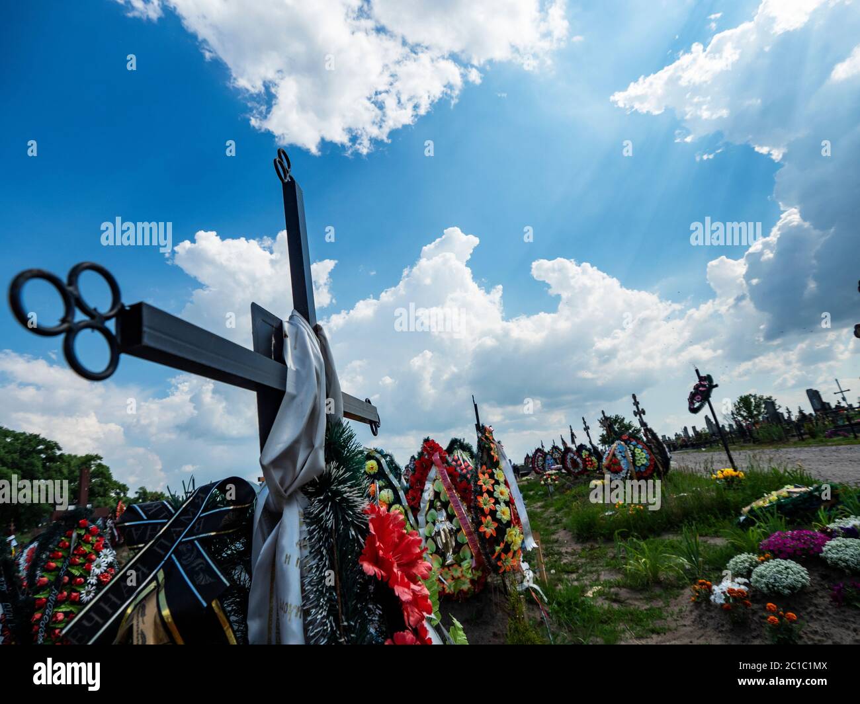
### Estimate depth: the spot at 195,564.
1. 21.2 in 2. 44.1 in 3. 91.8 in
2

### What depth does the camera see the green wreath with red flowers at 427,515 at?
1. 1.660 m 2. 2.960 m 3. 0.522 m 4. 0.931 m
2

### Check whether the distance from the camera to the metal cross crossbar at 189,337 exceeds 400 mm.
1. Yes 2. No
1

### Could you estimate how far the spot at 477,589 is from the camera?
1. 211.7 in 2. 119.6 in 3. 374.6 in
2

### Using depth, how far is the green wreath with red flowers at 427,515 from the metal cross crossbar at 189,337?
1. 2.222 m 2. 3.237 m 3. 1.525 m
1

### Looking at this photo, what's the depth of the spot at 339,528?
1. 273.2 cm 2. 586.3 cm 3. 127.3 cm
3

